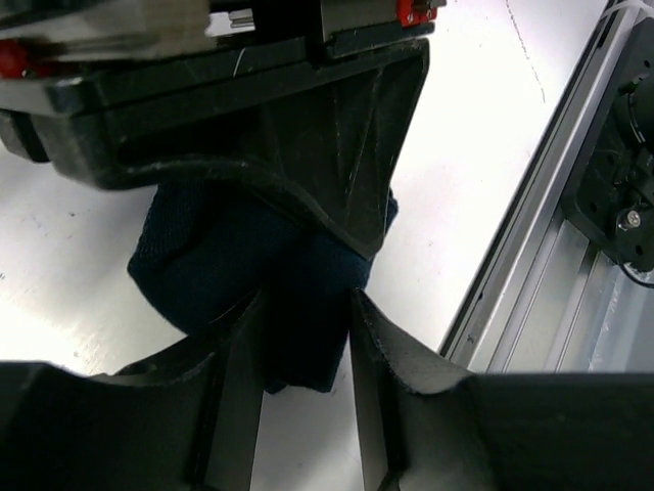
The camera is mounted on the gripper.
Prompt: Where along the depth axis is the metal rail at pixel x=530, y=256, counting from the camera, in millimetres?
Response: About 216 millimetres.

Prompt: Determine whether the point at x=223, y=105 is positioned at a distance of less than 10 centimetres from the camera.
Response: yep

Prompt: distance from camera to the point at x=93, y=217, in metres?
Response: Approximately 0.147 metres.

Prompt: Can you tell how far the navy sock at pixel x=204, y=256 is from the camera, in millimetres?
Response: It's 144 millimetres away.

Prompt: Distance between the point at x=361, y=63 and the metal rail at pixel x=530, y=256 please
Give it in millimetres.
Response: I get 168 millimetres.

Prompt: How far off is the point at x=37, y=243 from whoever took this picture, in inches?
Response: The depth is 5.5 inches.

